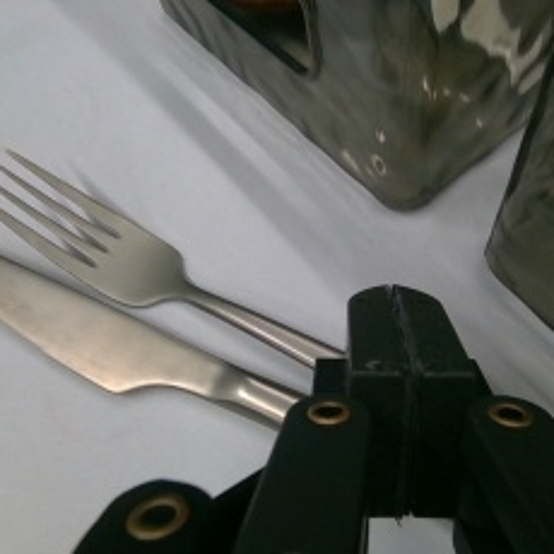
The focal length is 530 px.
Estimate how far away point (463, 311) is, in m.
0.144
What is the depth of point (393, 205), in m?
0.159
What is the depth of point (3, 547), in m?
0.127
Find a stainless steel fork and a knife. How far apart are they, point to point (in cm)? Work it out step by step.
Stainless steel fork: at (119, 258), depth ≈ 16.0 cm
Knife: at (119, 352), depth ≈ 14.5 cm
Offset across the image ≈ 2.8 cm
Depth offset = 16.0 - 14.5 = 1.5 cm
Total distance = sqrt(offset across the image^2 + depth offset^2) = sqrt(2.8^2 + 1.5^2) = 3.2 cm
